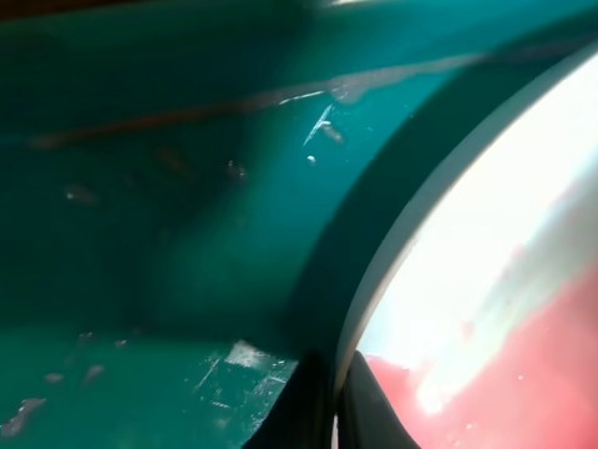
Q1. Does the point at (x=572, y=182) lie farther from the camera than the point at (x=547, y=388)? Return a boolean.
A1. false

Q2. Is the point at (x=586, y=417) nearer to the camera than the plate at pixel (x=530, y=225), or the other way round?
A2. the plate at pixel (x=530, y=225)

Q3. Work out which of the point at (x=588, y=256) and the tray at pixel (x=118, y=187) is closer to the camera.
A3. the tray at pixel (x=118, y=187)

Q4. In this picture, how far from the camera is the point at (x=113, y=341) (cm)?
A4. approximately 9.2 cm

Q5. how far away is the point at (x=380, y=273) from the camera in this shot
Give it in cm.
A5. approximately 9.3 cm

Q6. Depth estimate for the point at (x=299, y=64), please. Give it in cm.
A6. approximately 7.3 cm

